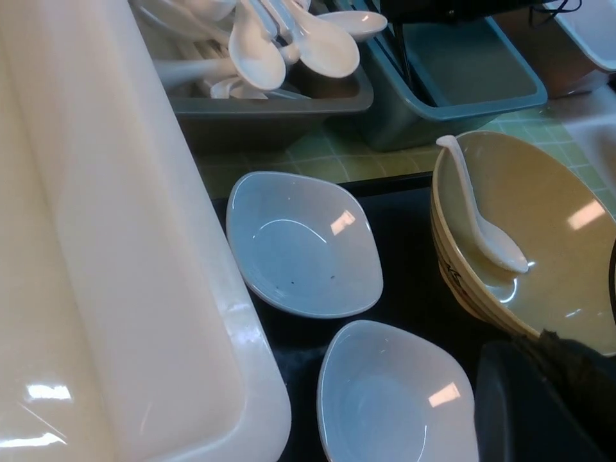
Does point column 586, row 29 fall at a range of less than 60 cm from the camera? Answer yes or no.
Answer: no
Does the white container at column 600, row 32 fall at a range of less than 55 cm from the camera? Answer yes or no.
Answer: no
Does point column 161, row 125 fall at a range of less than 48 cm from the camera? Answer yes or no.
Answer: yes
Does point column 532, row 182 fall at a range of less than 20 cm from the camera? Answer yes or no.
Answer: no
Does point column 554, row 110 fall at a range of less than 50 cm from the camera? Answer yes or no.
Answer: no
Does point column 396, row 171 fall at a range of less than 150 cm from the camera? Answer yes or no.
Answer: yes
